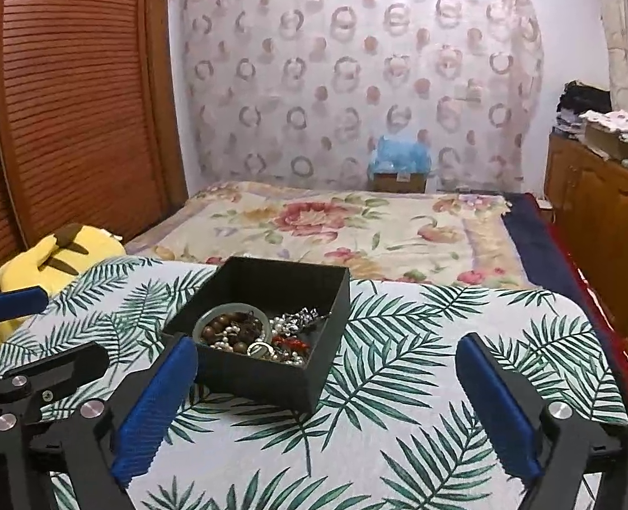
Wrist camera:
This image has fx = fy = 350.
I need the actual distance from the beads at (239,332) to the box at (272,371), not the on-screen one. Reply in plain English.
Somewhere around 8.5 centimeters.
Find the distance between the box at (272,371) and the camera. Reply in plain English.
Roughly 22.8 centimeters.
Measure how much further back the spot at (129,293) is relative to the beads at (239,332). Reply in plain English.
Around 10.4 centimeters deeper.
